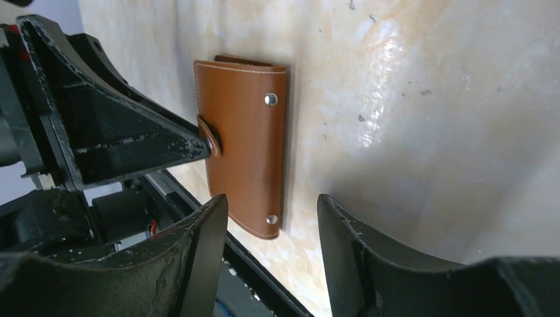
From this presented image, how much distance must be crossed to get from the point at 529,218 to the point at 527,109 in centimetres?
3.4

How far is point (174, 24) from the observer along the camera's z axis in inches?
9.03

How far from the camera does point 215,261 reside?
0.385ft

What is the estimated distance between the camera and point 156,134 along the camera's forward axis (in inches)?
7.31

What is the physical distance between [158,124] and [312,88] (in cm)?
10.6

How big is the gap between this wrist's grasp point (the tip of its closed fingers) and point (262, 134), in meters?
0.04

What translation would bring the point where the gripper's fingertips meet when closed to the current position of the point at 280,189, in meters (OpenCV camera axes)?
(0.004, -0.003, 0.023)

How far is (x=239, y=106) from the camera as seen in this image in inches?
6.33

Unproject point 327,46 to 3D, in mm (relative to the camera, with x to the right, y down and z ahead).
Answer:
(21, -51, 127)

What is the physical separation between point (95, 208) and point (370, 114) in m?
0.35

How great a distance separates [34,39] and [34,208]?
22.8 centimetres

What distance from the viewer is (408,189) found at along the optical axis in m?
0.12

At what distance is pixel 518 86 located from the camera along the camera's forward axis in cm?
8.2

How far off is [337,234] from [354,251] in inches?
0.86

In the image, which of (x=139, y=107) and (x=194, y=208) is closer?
(x=139, y=107)

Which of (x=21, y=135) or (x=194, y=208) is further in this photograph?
(x=194, y=208)

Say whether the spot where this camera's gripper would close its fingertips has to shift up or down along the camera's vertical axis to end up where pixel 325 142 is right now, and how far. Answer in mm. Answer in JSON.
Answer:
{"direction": "up", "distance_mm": 29}

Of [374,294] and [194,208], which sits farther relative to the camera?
[194,208]

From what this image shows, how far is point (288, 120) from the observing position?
157mm

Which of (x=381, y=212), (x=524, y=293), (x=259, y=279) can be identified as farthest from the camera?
(x=259, y=279)

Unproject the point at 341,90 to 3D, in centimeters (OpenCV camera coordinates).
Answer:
(2.7, -3.1, 12.7)

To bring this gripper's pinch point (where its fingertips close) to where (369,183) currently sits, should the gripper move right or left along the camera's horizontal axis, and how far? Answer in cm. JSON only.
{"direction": "right", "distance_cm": 4.4}

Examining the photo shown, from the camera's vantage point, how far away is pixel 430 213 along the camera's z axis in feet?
0.36

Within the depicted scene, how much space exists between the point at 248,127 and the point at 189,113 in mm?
108

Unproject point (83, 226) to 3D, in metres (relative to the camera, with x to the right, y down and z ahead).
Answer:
(-0.218, 0.073, 0.313)

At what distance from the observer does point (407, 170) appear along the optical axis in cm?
11.3

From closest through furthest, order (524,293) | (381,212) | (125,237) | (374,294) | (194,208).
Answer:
(524,293) < (374,294) < (381,212) < (194,208) < (125,237)
